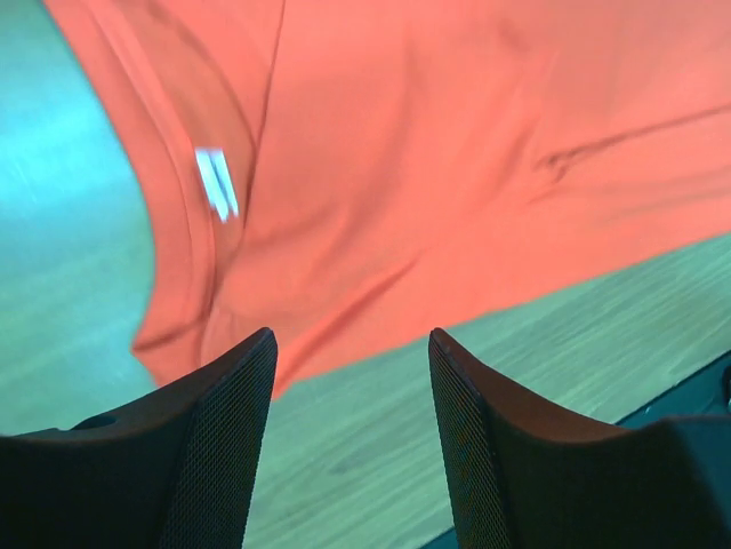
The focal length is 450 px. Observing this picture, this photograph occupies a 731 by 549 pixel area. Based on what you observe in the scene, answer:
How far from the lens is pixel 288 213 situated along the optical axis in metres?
0.239

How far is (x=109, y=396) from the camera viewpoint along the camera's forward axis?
0.234m

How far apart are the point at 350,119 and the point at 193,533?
20.7cm

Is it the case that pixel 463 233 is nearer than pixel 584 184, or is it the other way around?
pixel 463 233

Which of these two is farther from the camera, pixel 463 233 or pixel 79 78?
pixel 463 233

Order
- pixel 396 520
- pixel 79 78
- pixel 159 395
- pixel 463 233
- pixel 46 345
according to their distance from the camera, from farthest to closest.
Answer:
1. pixel 396 520
2. pixel 463 233
3. pixel 46 345
4. pixel 79 78
5. pixel 159 395

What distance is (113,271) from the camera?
21.8 cm

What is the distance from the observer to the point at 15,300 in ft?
0.679

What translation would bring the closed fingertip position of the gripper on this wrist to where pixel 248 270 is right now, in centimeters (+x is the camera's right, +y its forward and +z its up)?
(-5.8, 8.9, 2.4)

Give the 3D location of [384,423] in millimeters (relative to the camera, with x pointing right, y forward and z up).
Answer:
(11, 302, -97)

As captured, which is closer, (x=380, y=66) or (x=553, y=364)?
(x=380, y=66)

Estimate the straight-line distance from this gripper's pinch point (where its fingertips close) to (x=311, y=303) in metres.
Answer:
0.112

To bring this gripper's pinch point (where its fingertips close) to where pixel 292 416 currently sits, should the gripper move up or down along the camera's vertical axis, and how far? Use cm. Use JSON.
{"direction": "down", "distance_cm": 6.6}

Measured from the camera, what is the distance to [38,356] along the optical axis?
0.711 feet

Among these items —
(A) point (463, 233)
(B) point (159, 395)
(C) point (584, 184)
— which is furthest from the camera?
(C) point (584, 184)

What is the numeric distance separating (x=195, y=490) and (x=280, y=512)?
243 mm

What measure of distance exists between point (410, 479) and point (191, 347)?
0.615 ft

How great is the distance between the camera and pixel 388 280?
27.2 cm

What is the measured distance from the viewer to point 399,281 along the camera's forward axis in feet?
0.900

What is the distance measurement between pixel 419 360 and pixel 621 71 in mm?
232

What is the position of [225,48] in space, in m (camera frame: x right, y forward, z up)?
(-0.067, 0.209, 0.109)

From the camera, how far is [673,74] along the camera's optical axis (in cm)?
30.7

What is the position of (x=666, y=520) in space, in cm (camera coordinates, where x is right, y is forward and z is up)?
(2.3, 3.5, -1.9)

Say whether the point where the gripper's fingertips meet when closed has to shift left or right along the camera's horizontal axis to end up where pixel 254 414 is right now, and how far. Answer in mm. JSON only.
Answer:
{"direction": "left", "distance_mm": 24}

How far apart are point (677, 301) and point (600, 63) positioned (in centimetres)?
21.7

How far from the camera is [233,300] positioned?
240mm

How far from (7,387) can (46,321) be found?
0.038m
